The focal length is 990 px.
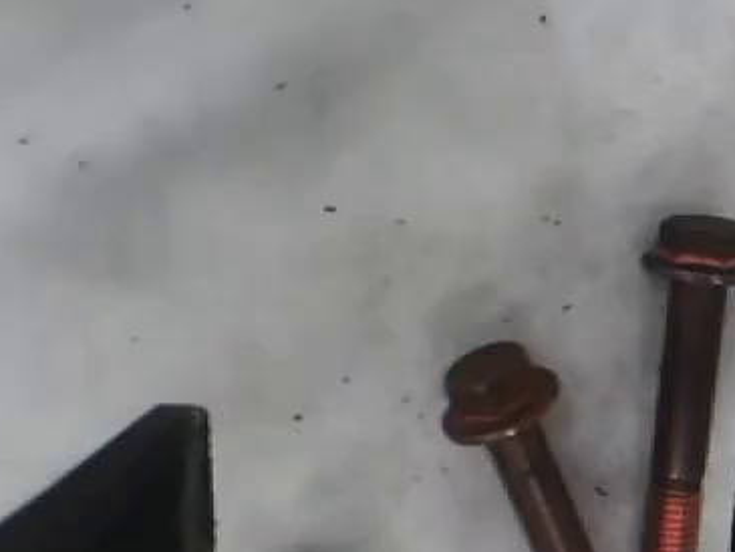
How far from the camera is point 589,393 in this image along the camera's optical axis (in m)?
0.17

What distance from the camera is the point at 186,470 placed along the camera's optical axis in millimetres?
111

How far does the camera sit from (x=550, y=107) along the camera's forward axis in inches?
6.53

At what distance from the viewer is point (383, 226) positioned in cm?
16.5

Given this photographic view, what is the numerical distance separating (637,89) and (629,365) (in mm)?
49

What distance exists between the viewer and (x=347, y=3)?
0.16m

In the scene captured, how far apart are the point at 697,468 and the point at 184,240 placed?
0.10 meters

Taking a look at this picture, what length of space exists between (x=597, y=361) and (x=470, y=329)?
0.96 inches

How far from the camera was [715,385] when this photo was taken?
0.18m

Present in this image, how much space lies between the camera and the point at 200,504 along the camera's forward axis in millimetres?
118

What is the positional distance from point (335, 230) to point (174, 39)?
1.53 inches

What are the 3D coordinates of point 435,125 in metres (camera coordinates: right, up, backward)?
(0.011, 0.025, -0.163)

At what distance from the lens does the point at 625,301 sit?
0.569 feet

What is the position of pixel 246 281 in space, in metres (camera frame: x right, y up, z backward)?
(-0.019, -0.001, -0.162)

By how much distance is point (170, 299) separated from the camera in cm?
16.1

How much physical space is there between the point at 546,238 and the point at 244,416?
0.191ft

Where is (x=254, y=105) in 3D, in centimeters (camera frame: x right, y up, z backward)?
(-1.8, 2.7, -15.8)

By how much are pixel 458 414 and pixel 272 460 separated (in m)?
0.03
